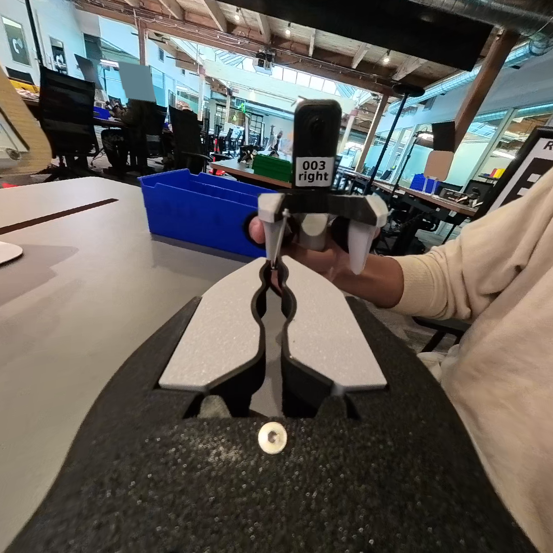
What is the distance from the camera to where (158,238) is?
17.67 inches

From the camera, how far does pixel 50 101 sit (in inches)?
78.06

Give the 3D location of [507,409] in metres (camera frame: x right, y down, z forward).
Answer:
(0.284, 0.165, 0.286)

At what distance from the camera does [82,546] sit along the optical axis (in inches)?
1.43

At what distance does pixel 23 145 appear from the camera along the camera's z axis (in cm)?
28.1

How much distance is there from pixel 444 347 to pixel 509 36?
4.161m

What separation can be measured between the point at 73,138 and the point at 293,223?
125.11 inches

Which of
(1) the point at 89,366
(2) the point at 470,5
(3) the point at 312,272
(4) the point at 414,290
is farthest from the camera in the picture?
(2) the point at 470,5

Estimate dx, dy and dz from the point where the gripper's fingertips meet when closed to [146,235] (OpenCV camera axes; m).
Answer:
(-0.250, -0.070, 0.305)

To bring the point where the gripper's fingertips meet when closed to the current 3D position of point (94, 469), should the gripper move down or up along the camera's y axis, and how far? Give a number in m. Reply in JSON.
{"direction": "down", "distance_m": 0.049}

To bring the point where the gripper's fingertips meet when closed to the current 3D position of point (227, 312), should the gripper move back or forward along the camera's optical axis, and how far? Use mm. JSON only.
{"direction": "back", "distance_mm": 56}

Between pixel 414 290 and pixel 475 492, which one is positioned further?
pixel 414 290

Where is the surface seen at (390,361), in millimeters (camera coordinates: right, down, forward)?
(34, 25, 70)

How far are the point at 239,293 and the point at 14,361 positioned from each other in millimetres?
238

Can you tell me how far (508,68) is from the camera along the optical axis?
3715 millimetres

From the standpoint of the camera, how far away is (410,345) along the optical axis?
1.565 metres

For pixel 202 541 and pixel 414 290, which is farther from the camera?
pixel 414 290

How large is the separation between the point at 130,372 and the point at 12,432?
18.2 cm

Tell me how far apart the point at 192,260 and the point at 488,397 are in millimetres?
476

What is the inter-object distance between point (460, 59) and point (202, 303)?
16.516ft

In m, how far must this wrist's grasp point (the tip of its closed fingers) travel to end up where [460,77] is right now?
5.943

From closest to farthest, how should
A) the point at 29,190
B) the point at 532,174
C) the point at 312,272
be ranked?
1. the point at 312,272
2. the point at 29,190
3. the point at 532,174

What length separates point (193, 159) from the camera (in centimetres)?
204.8

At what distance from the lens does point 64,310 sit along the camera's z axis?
9.96 inches

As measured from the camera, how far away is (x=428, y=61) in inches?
167.13

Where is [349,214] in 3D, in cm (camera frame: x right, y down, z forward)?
(5.0, -4.3, 16.1)

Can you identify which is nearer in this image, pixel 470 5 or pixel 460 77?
pixel 470 5
